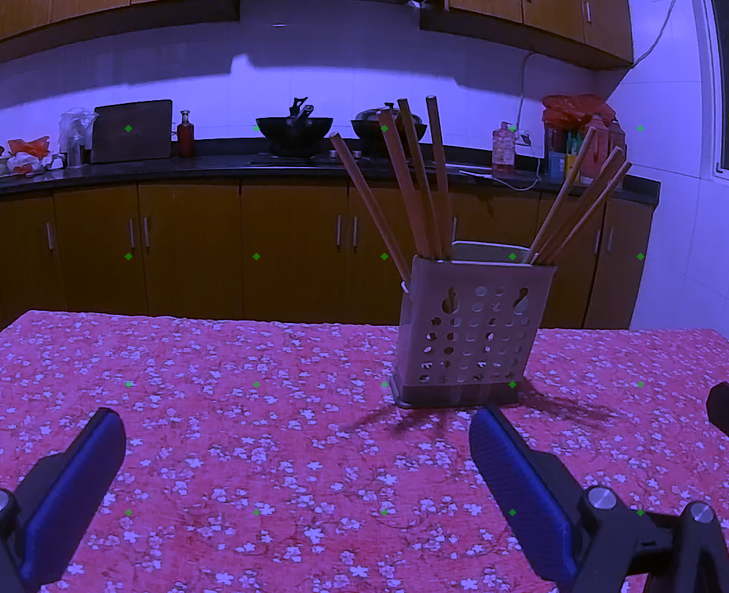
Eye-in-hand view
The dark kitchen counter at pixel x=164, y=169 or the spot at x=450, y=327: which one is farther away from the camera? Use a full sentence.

Ranking the dark kitchen counter at pixel x=164, y=169 and the spot at x=450, y=327 by depth, the farther comes out as the dark kitchen counter at pixel x=164, y=169.

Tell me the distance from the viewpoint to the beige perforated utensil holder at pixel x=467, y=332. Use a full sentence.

In this image, the depth of the beige perforated utensil holder at pixel x=467, y=332 is roughly 35.9 centimetres.

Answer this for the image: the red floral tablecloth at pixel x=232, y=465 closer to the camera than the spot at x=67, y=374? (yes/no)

Yes.

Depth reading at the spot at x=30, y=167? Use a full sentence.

Along the camera's viewing axis, the spot at x=30, y=167 is 148.7 centimetres out.

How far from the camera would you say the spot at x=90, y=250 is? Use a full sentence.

The spot at x=90, y=250 lies at roughly 133.1 centimetres from the camera.

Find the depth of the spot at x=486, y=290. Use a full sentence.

The distance from the camera to the spot at x=486, y=290 is 34.5 centimetres.

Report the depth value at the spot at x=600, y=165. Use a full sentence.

In this image, the depth of the spot at x=600, y=165 is roughly 176.7 centimetres.

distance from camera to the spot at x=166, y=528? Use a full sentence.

The range from the camera to the spot at x=166, y=528 is 21.6 centimetres.

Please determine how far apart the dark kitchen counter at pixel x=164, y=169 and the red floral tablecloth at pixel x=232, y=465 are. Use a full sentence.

The 3D distance between the dark kitchen counter at pixel x=164, y=169 and the red floral tablecloth at pixel x=232, y=465 comes to 136.2 centimetres.

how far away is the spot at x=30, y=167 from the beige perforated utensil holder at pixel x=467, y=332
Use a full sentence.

The distance from the beige perforated utensil holder at pixel x=467, y=332 to the spot at x=30, y=167 is 214.2 centimetres.

